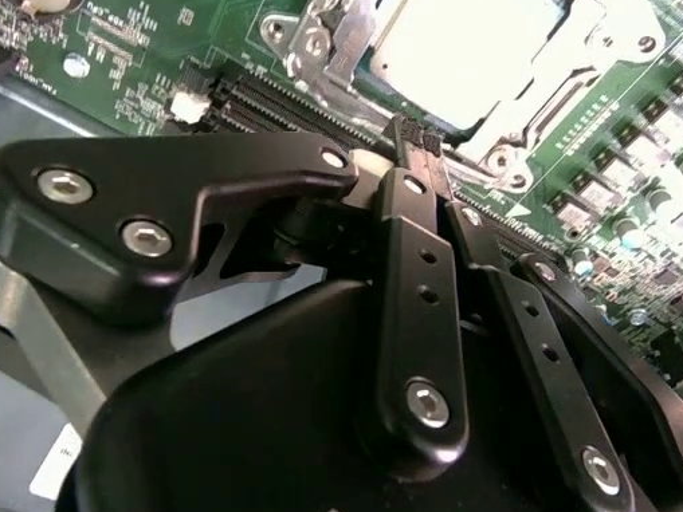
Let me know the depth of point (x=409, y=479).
66 millimetres.
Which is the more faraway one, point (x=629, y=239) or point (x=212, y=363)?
Point (x=629, y=239).
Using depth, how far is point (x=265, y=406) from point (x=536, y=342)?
50 millimetres.
